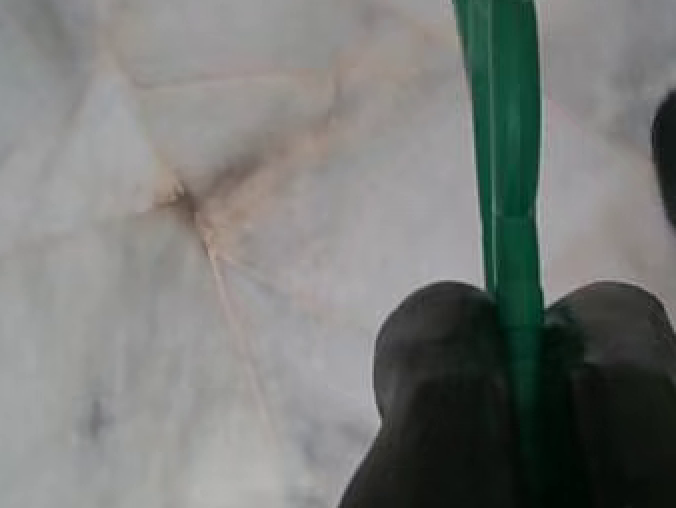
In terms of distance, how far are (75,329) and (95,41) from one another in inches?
9.79

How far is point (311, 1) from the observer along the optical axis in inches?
25.34

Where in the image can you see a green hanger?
[507, 53]

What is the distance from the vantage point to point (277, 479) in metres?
0.690

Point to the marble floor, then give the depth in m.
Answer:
(57, 173), 0.752 m

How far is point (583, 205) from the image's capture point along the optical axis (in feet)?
1.990

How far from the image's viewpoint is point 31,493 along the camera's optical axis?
0.777 meters

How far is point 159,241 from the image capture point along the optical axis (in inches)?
28.20

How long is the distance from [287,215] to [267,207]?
0.060ft

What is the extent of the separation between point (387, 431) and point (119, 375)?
2.284 ft

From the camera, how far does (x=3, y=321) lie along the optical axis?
776 millimetres

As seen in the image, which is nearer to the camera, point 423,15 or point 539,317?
point 539,317

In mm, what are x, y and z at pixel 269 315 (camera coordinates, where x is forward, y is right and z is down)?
(684, -56, 52)

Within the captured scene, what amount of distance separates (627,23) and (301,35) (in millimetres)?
251

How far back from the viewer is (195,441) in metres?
0.716

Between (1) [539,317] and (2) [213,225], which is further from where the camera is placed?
(2) [213,225]

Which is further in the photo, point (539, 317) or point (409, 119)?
point (409, 119)

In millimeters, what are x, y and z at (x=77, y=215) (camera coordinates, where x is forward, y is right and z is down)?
(751, -227, -33)

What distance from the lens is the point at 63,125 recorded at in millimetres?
742
